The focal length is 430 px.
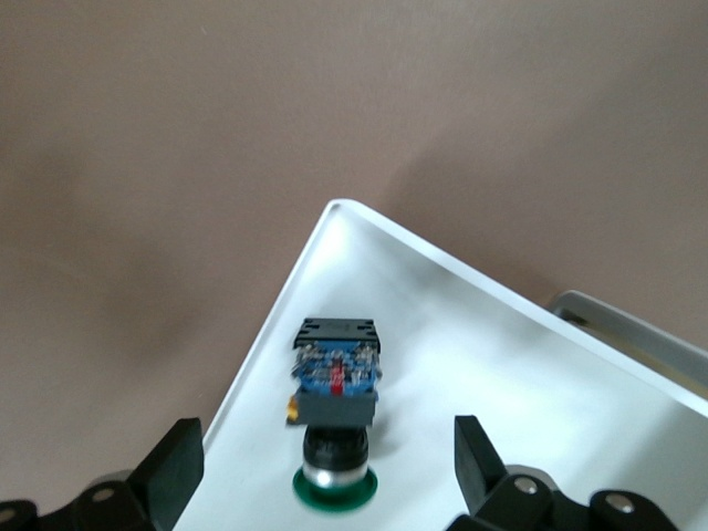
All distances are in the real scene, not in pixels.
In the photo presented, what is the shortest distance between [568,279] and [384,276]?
0.123 metres

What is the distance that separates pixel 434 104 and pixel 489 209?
0.241ft

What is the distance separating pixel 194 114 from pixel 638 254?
0.974ft

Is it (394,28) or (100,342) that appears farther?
(100,342)

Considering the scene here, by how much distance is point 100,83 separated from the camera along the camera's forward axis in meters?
0.250

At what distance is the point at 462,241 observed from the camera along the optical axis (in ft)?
0.905

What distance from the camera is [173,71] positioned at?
250 millimetres

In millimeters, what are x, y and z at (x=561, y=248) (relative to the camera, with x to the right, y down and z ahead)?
(134, -12, 278)

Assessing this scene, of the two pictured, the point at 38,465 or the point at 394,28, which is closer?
the point at 394,28

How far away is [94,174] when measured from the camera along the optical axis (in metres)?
0.261

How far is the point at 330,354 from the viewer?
0.650 feet

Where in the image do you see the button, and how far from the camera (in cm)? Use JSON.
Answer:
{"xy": [334, 415], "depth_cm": 18.7}

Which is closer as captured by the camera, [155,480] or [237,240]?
[155,480]

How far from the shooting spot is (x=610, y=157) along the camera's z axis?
0.871 feet

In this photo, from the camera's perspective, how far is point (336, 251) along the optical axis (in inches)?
10.72

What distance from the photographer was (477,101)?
25.7cm

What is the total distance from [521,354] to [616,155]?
13.8 centimetres

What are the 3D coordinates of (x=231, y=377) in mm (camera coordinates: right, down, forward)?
(-85, 76, 293)
